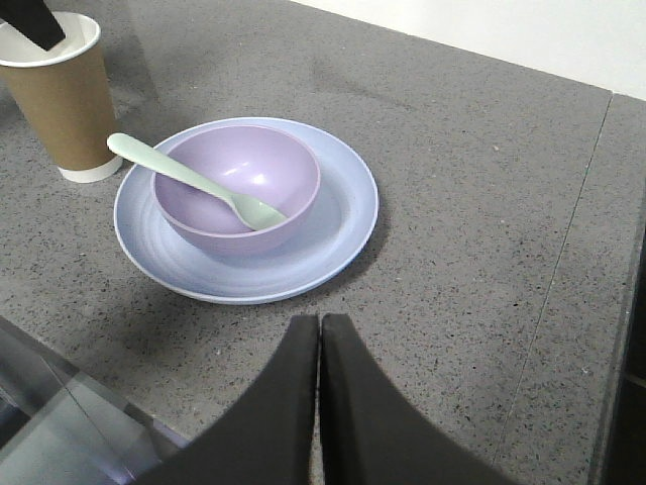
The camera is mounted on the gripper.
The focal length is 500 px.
From the camera's point of view, which is nearer: pixel (228, 224) or pixel (618, 171)?
Pixel (228, 224).
Tell me the distance between the camera and pixel (312, 446). No need to be exact. Say it as you would aloud.
Ninety-three millimetres.
What distance is there between pixel (445, 47) and pixel (207, 250)? No need to be exact. Say it as you would aloud.
Four hundred seventy-one millimetres.
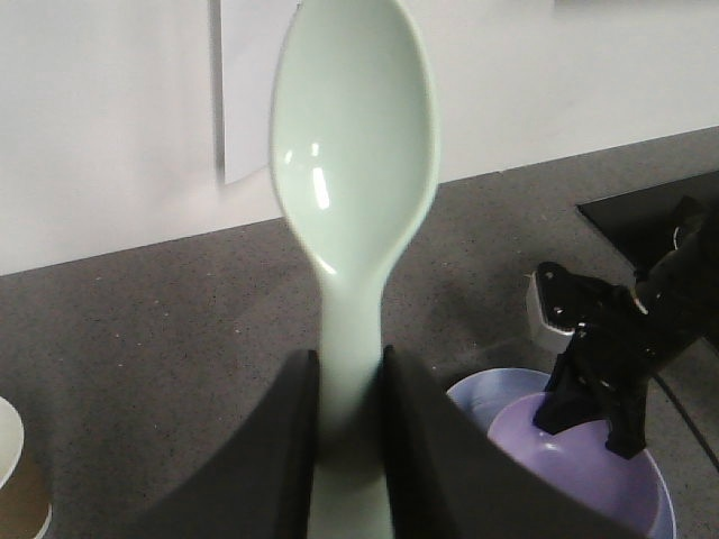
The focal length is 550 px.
From the camera's point of view, which is nearer: pixel (617, 73) or pixel (658, 422)?
Pixel (658, 422).
Tell me the distance between the camera and pixel (196, 171). No need to be exact. Say it as you would aloud.
Six hundred thirteen millimetres.
What distance is there between pixel (658, 422) and pixel (227, 317)? No need to be exact. Say it as you would aloud.
Four hundred fifty-eight millimetres.
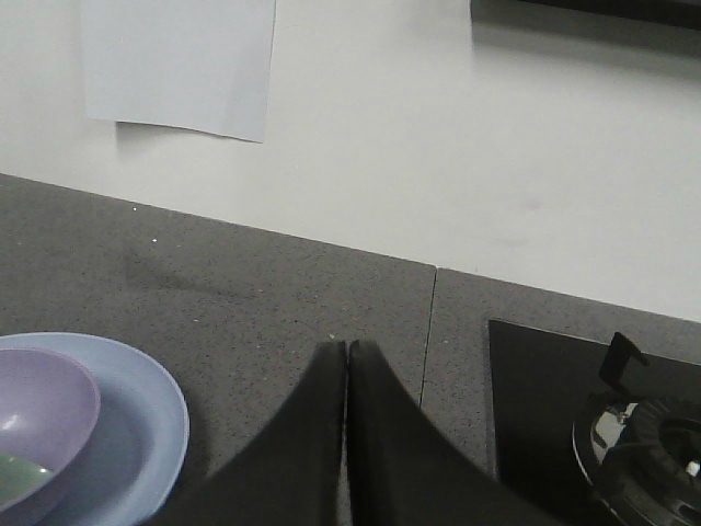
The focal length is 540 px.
From the camera's point of view, which is nearer: pixel (317, 107) or pixel (389, 402)?
Pixel (389, 402).
Tell me the distance between the camera and pixel (248, 419). No need to be exact. Say it as you would aloud.
Four hundred three millimetres.
What distance is there between pixel (248, 419) and pixel (498, 55)? No need to be exact. Say it as you would aloud.
Four hundred nineteen millimetres.
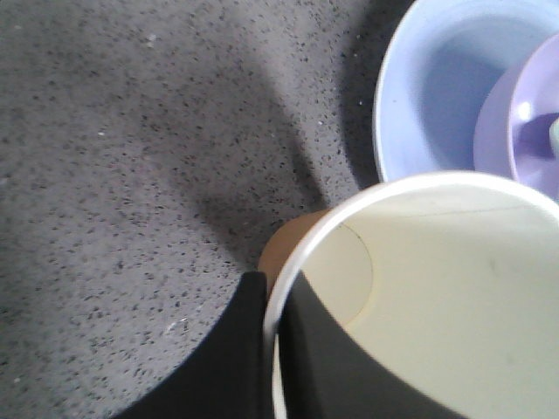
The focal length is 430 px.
From the camera's point of view, which is nearer: pixel (295, 82) or pixel (448, 307)?
Pixel (448, 307).
Tell me the distance between the camera and pixel (53, 23). No need to be exact. Say it as you would aloud.
Two hundred twenty-two millimetres.
What distance is there between pixel (448, 307) and pixel (417, 53)? No need to be exact. Say it as you would aloud.
One hundred forty-six millimetres.
